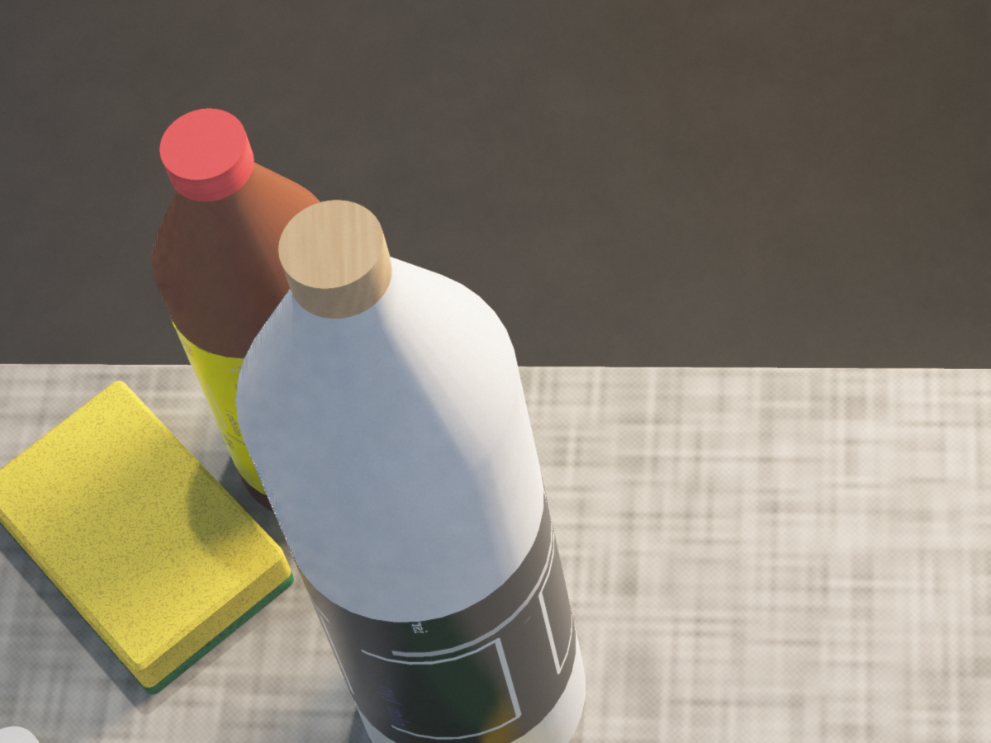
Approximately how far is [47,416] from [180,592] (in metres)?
0.125

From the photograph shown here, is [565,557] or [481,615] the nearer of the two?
[481,615]

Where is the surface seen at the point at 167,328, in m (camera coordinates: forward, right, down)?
(2.025, -0.268, -0.035)

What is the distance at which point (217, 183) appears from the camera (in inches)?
33.16

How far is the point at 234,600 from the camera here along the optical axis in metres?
0.971

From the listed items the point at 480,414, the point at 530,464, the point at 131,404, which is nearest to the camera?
the point at 480,414

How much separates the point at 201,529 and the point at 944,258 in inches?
43.45

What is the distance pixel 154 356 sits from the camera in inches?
79.26

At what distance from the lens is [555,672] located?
895mm

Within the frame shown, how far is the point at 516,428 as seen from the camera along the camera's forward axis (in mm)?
764

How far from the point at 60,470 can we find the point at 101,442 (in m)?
0.020

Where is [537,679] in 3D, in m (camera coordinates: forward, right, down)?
(0.883, 0.015, 0.110)

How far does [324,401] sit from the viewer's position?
0.725m

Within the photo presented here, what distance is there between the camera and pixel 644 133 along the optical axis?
2069 millimetres

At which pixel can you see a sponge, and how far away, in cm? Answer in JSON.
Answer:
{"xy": [139, 537], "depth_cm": 98.6}

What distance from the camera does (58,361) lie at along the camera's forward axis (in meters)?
2.022

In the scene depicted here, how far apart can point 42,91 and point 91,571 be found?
4.124 ft

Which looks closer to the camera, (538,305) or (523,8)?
(538,305)
